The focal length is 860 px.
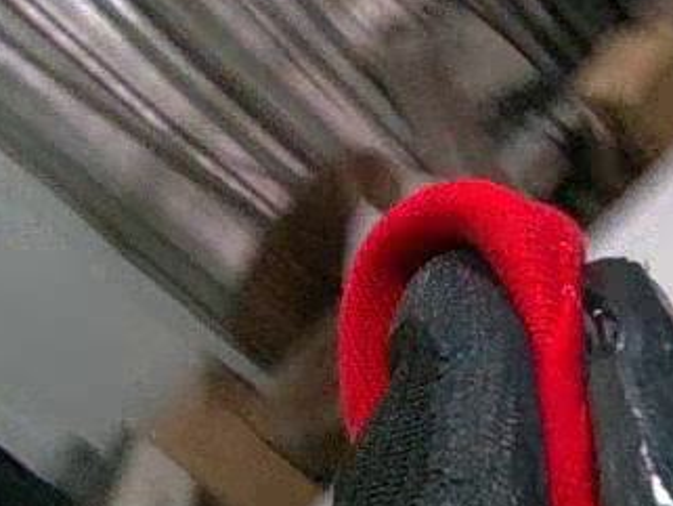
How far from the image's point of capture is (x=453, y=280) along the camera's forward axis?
0.255 feet

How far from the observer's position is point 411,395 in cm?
6.7

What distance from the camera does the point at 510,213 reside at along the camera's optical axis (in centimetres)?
8.0

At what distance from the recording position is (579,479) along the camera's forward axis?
0.06 m

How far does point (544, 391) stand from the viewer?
6.7 cm

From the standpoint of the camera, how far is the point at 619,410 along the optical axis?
0.06 meters

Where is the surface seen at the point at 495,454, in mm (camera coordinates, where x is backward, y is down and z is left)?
(-60, 14, -11)

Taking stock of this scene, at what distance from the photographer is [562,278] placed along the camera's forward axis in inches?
2.94

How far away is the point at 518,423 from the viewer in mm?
63

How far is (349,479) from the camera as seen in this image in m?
0.07

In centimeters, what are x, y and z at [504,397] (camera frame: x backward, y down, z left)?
(-6.4, 1.1, -1.3)

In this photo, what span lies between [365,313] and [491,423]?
1.58 inches

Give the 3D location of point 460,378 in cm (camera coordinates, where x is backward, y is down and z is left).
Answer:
(-6.6, 1.0, -1.0)
